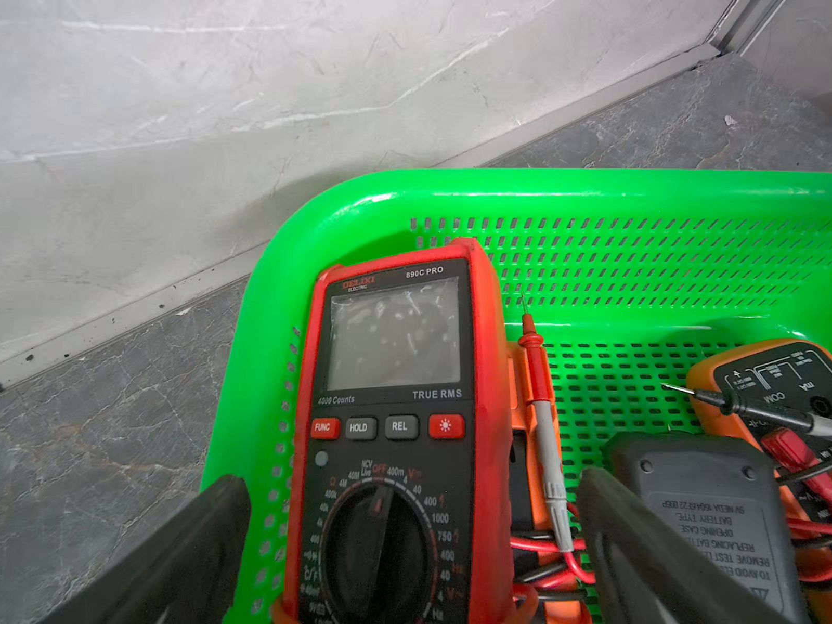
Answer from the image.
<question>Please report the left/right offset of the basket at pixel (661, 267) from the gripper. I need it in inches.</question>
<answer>I need to move sideways to line up with the basket at pixel (661, 267), and the move is 5.5 inches right.</answer>
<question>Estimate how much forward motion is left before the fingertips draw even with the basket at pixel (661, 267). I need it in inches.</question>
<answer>The gripper's remaining advance to be level with the basket at pixel (661, 267) is 4.8 inches.</answer>
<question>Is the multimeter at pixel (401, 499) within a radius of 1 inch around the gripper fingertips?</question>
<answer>Yes.</answer>
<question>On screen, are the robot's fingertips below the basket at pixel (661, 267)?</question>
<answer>Yes.</answer>
